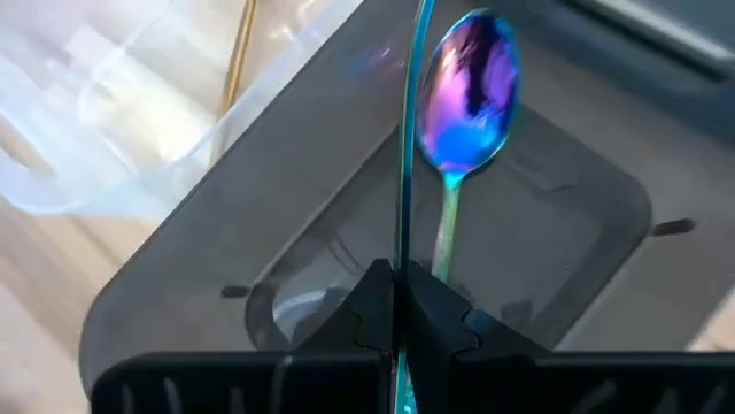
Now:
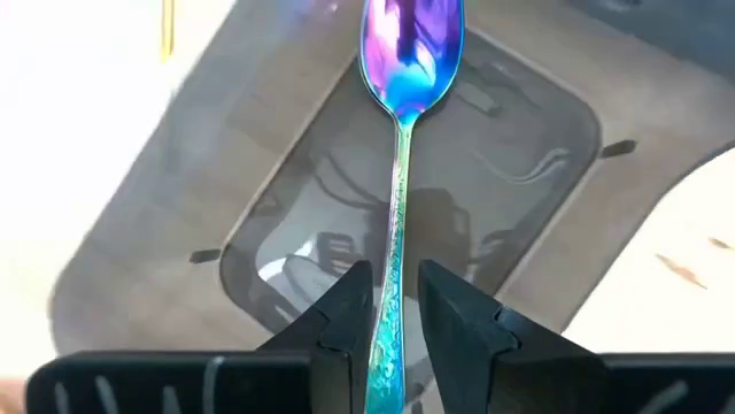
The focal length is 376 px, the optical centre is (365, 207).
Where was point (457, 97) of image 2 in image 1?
[502, 164]
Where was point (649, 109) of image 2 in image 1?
[701, 194]
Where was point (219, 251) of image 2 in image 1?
[248, 289]
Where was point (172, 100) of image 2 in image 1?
[225, 135]
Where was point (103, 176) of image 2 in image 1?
[142, 199]
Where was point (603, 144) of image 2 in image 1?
[655, 221]
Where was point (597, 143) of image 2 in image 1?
[649, 219]
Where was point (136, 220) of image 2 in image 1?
[166, 247]
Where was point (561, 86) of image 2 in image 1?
[610, 163]
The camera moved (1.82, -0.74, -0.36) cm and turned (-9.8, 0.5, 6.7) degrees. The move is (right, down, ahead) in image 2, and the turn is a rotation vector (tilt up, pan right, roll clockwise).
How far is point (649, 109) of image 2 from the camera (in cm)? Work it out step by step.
Match in image 1: (701, 194)
Lens distortion: small
Corrected for the turn = (701, 194) rotated by (9.8, -0.5, -6.7) degrees = (697, 89)
Shift in x = 697 − 649 = 48 px
Pixels from centre = 697 − 365 = 332 px
Depth = (focal length × move right − pixels from centre × move ahead) ÷ shift = (376 × 1.82 − 332 × (-0.36)) ÷ 48 = (684.32 − (-119.52)) ÷ 48 = 803.84 ÷ 48 = 16.7 cm
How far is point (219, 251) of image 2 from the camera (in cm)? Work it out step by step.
Match in image 1: (248, 289)
Lens distortion: small
Corrected for the turn = (248, 289) rotated by (9.8, -0.5, -6.7) degrees = (254, 237)
Shift in x = 254 − 219 = 35 px
Pixels from centre = 254 − 365 = -111 px
Depth = (focal length × move right − pixels from centre × move ahead) ÷ shift = (376 × 1.82 − (-111) × (-0.36)) ÷ 35 = (684.32 − 39.96) ÷ 35 = 644.36 ÷ 35 = 18.4 cm
